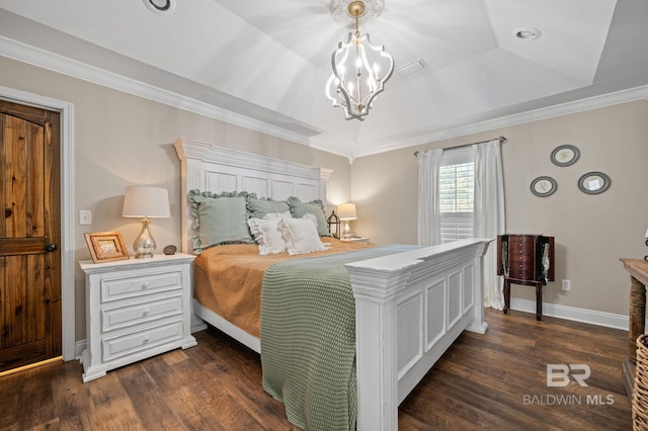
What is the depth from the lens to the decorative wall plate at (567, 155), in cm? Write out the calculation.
Edges: (550, 155), (580, 155)
Real size parallel to the image plane ≈ 34.3 cm
Apparent size = 580 - 550 = 30 px
Focal length ≈ 280 px
Depth = focal length * real size / apparent size = 280 * 34.3 / 30 = 320.1 cm
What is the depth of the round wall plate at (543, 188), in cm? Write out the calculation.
Edges: (529, 186), (557, 186)
Real size parallel to the image plane ≈ 33.0 cm
Apparent size = 557 - 529 = 28 px
Depth = focal length * real size / apparent size = 280 * 33.0 / 28 = 330.0 cm
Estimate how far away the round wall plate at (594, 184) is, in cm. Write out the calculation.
Edges: (577, 183), (611, 183)
Real size parallel to the image plane ≈ 36.5 cm
Apparent size = 611 - 577 = 34 px
Depth = focal length * real size / apparent size = 280 * 36.5 / 34 = 300.6 cm
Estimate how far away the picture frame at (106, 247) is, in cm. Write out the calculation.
Edges: (84, 233), (129, 258)
Real size parallel to the image plane ≈ 40.6 cm
Apparent size = sqrt((129 - 84)^2 + (258 - 233)^2) = 51 px
Depth = focal length * real size / apparent size = 280 * 40.6 / 51 = 222.9 cm
